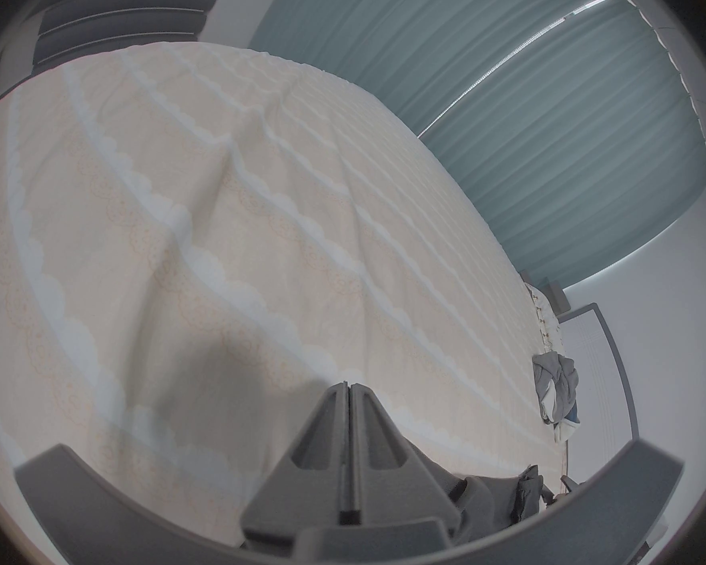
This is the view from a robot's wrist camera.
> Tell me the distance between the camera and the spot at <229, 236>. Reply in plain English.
The depth is 4.4 inches.
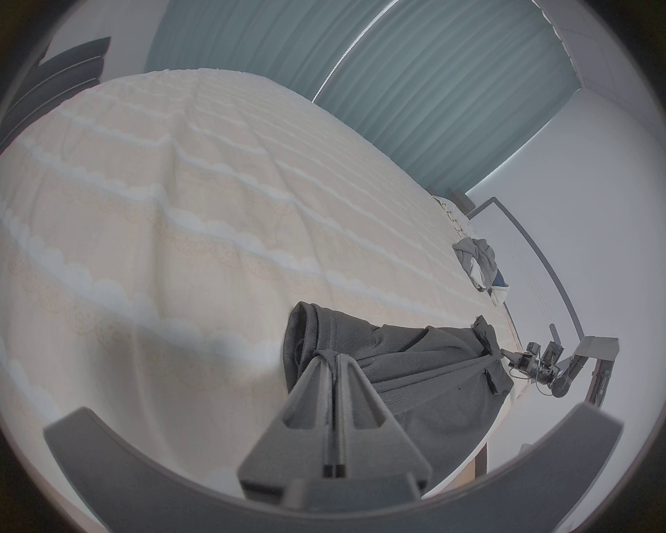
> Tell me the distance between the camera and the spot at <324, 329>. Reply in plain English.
The depth is 4.5 inches.
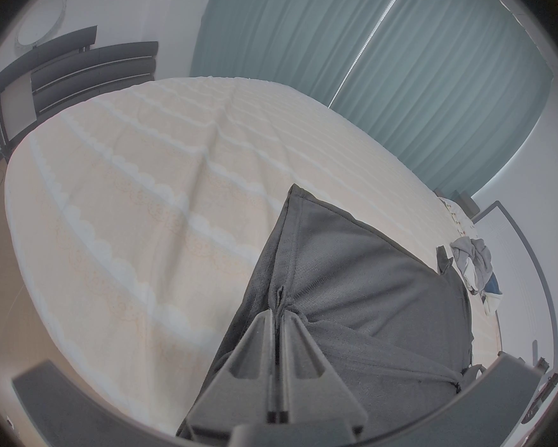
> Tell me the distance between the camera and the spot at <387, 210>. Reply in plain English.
The depth is 12.8 inches.
